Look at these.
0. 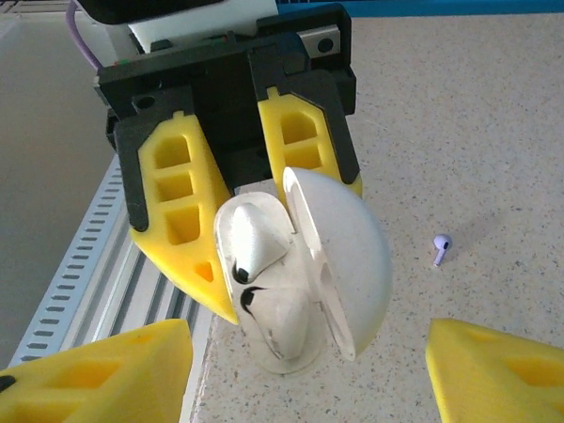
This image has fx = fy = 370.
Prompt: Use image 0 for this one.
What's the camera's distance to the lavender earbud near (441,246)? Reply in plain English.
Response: 345 mm or so.

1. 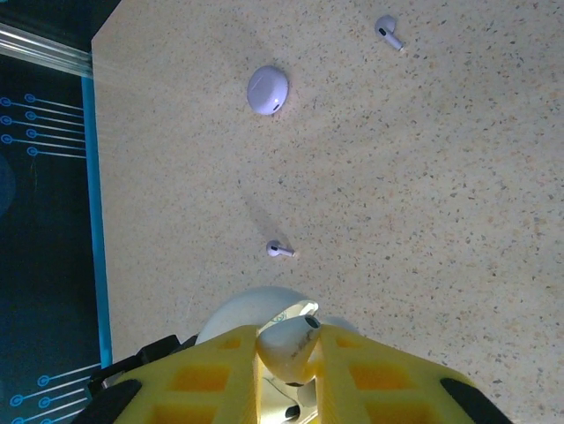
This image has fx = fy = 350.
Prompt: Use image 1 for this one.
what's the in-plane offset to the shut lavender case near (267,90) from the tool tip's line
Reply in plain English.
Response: Shift 19 mm to the left and 31 mm up.

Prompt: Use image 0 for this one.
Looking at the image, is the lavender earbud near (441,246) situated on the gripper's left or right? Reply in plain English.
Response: Right, as far as I can tell.

